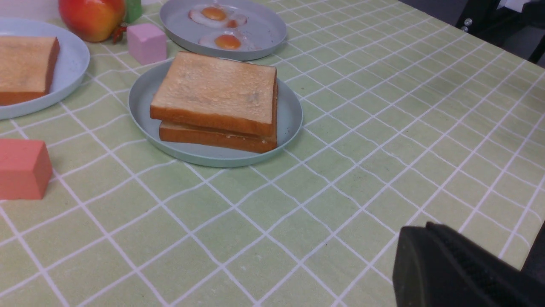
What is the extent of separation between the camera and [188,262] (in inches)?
11.48

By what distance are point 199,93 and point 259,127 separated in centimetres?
7.3

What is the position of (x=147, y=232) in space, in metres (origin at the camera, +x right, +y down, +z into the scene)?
(-0.101, 0.059, 0.305)

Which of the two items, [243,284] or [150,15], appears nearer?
[243,284]

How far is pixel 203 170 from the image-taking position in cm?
36.7

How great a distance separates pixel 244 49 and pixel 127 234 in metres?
0.34

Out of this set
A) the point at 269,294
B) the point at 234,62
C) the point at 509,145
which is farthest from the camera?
the point at 509,145

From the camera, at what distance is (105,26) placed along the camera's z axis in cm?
47.5

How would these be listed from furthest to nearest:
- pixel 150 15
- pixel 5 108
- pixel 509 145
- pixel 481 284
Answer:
pixel 150 15
pixel 509 145
pixel 5 108
pixel 481 284

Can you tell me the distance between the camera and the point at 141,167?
0.36 metres

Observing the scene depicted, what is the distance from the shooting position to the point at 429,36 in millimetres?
724

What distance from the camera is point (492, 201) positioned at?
40.6 cm

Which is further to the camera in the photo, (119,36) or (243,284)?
(119,36)

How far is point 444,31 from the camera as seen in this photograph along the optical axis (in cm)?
76.0

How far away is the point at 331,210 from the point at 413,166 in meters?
0.13

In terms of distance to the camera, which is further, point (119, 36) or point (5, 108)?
point (119, 36)

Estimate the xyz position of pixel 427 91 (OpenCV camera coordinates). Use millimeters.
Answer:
(222, -96, 562)

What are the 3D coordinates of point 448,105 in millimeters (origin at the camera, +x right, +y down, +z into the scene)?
(244, -73, 543)

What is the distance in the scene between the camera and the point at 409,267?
0.333 ft

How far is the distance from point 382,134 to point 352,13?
1.245 ft

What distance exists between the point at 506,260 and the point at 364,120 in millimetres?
214

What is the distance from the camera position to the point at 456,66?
0.65 m

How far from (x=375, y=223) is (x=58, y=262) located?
26.0cm
